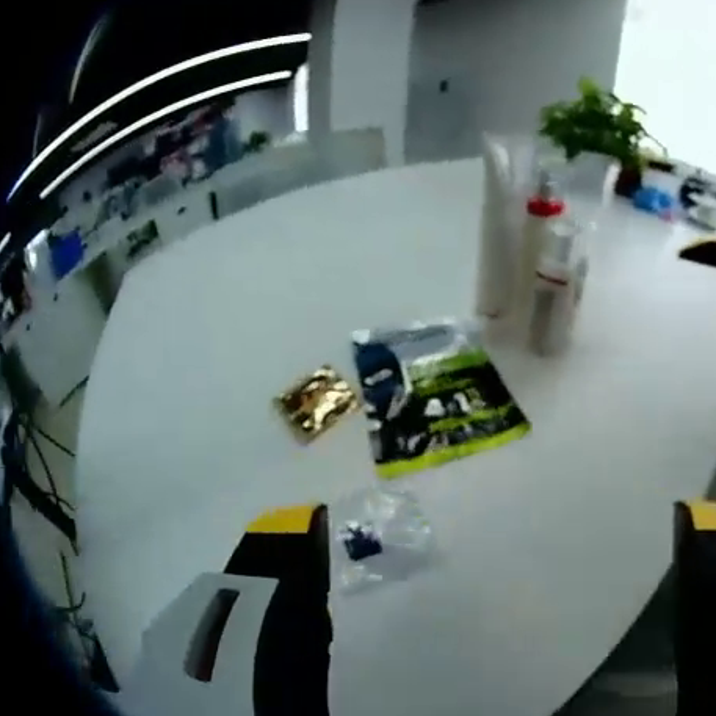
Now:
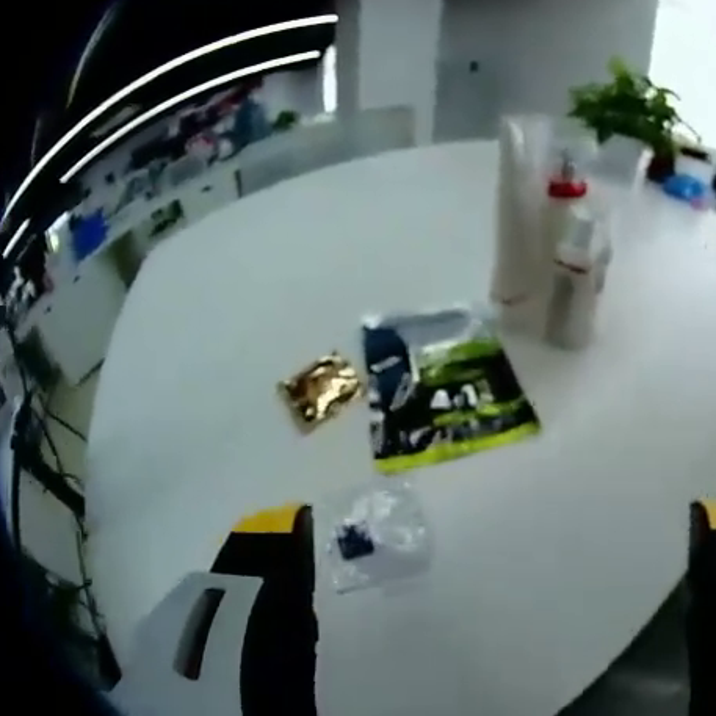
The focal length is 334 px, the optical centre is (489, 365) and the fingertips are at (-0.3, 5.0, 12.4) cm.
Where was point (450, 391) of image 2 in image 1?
[442, 399]
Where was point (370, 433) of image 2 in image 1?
[368, 440]
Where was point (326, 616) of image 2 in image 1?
[338, 616]
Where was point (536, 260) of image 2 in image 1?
[518, 275]
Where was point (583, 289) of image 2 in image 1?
[563, 300]
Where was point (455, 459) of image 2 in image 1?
[452, 462]
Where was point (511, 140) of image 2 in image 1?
[495, 161]
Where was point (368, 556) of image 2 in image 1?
[376, 557]
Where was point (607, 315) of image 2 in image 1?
[586, 324]
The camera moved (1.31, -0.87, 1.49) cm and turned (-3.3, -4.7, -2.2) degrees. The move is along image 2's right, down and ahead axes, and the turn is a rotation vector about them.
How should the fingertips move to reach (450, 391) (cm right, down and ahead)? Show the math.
Match in image 1: (442, 399)
Lens distortion: small
Corrected for the turn = (442, 399) rotated by (3.3, 4.7, 2.2) degrees = (469, 378)
Disparity in x = 469 − 450 = 19 px
Pixels from centre = 469 − 489 = -20 px
Depth = (focal length × move right − pixels from centre × move ahead) / disparity = (334 × 1.31 − (-20) × 1.49) / 19 = (437.54 − (-29.8)) / 19 = 467.34 / 19 = 24.6 cm
Right of the camera = (x − centre x) × depth / focal length = (450 − 489) × 24.6 / 334 = -2.9 cm
Down from the camera = (y − centre y) × depth / focal length = (391 − 365) × 24.6 / 334 = 1.9 cm
Offset = (right, down, depth) − fingertips = (-2.9, 1.9, 24.6) − (-0.3, 5.0, 12.4) = (-2.6, -3.1, 12.2) cm
Is that point where the fingertips would close? no
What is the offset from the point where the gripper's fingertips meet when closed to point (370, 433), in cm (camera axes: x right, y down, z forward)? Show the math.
Match in image 1: (368, 440)
Lens distortion: small
Corrected for the turn = (368, 440) rotated by (3.3, 4.7, 2.2) degrees = (397, 414)
Disparity in x = 397 − 370 = 27 px
Pixels from centre = 397 − 489 = -92 px
Depth = (focal length × move right − pixels from centre × move ahead) / disparity = (334 × 1.31 − (-92) × 1.49) / 27 = (437.54 − (-137.08)) / 27 = 574.62 / 27 = 21.3 cm
Right of the camera ≈ -8.1 cm
Down from the camera ≈ 4.6 cm
Offset = (right, down, depth) − fingertips = (-8.1, 4.6, 21.3) − (-0.3, 5.0, 12.4) = (-7.8, -0.4, 8.9) cm
Is that point where the fingertips would close? no
